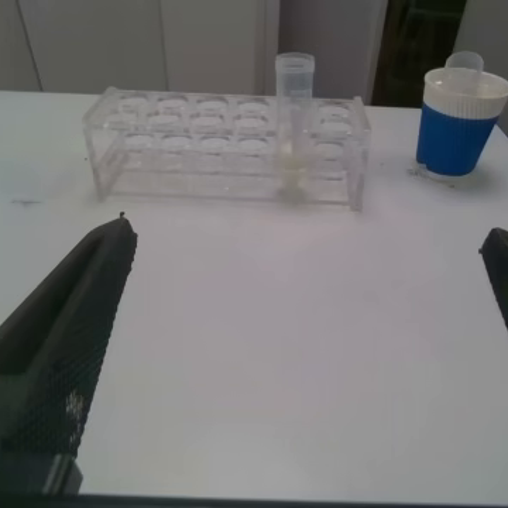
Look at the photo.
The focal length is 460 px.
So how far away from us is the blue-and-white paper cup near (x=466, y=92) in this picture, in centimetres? I'd say 40.4 cm.
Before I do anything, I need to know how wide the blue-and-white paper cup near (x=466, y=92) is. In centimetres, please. I'd put it at 6.5 cm.
